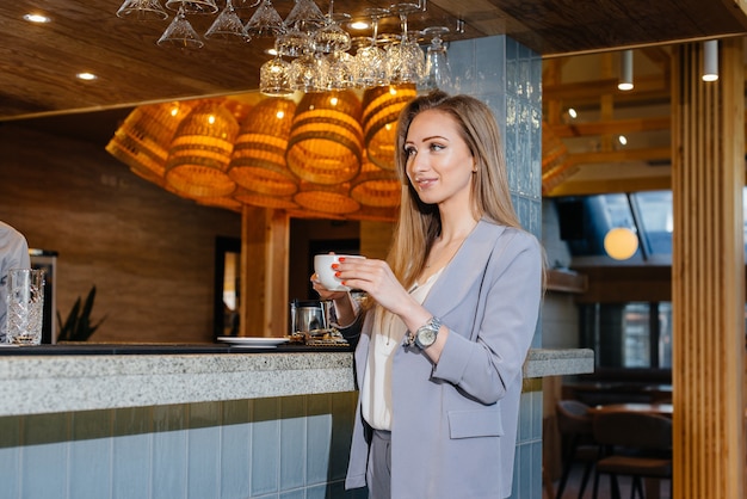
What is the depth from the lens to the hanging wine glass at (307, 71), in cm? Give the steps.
Opposite edges: (290, 72), (328, 72)
Physical size across the view ~ 12.9 cm
Size in the image = 328 - 290 = 38 px
Focal length ~ 1000 px
Depth = focal length * physical size / size in the image = 1000 * 12.9 / 38 = 339.5 cm
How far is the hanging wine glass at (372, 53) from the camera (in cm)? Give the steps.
Opposite edges: (371, 8), (371, 87)
Physical size across the view ~ 26.0 cm
Size in the image = 87 - 8 = 79 px
Depth = focal length * physical size / size in the image = 1000 * 26.0 / 79 = 329.1 cm
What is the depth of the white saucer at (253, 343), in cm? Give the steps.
Opposite edges: (216, 340), (289, 342)
Physical size across the view ~ 19.6 cm
Size in the image = sqrt((289 - 216)**2 + (342 - 340)**2) = 73 px
Depth = focal length * physical size / size in the image = 1000 * 19.6 / 73 = 268.5 cm
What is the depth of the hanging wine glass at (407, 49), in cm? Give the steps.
Opposite edges: (406, 3), (406, 83)
Physical size across the view ~ 26.2 cm
Size in the image = 83 - 3 = 80 px
Depth = focal length * physical size / size in the image = 1000 * 26.2 / 80 = 327.5 cm
